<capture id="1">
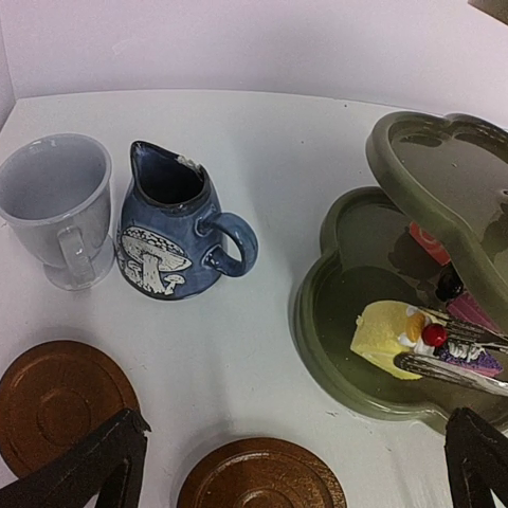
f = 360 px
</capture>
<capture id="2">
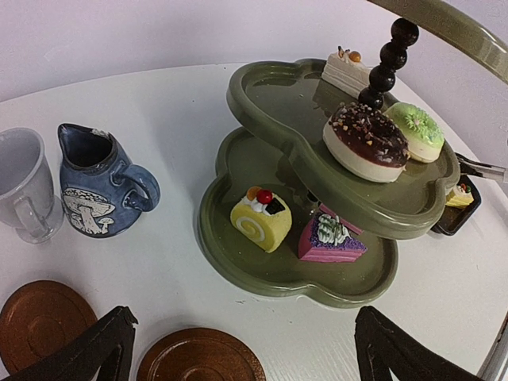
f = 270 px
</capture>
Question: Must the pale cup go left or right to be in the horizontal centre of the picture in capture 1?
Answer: right

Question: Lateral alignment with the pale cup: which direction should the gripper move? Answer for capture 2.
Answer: left

